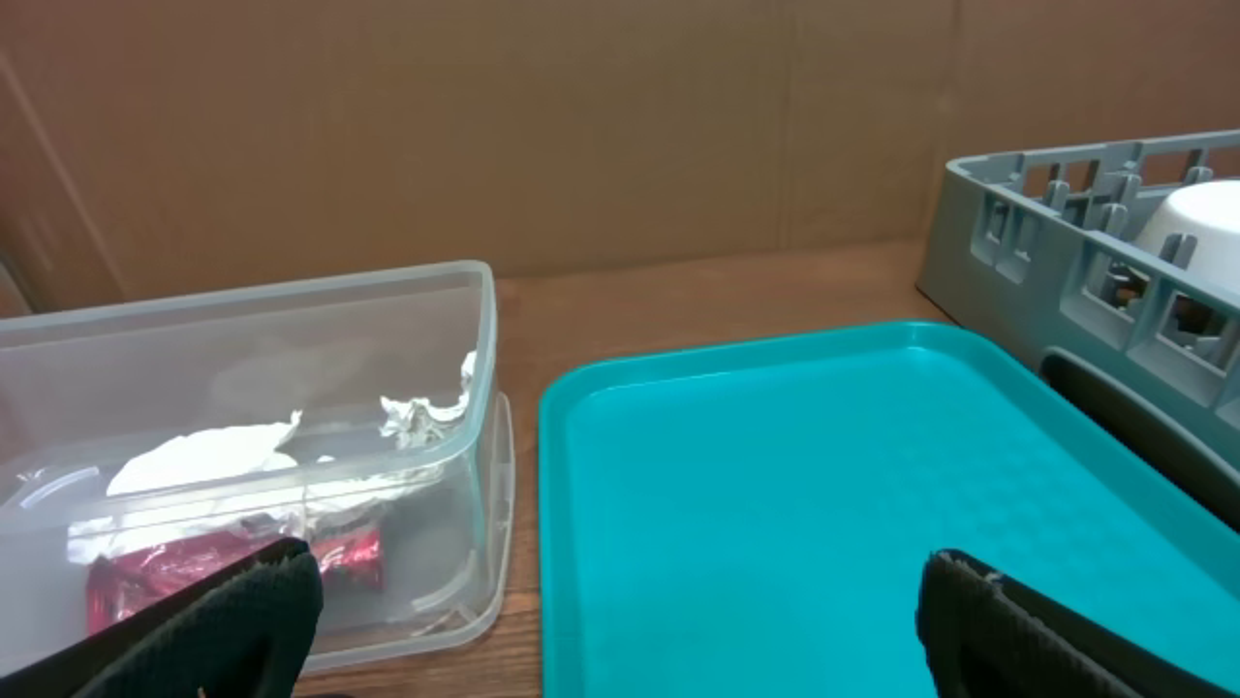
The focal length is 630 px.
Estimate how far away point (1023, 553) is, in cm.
28.7
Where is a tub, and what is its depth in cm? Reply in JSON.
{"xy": [291, 446], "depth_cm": 38.4}
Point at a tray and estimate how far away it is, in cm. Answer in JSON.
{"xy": [834, 507], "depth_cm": 32.4}
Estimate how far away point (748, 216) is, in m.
0.606
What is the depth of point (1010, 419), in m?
0.370
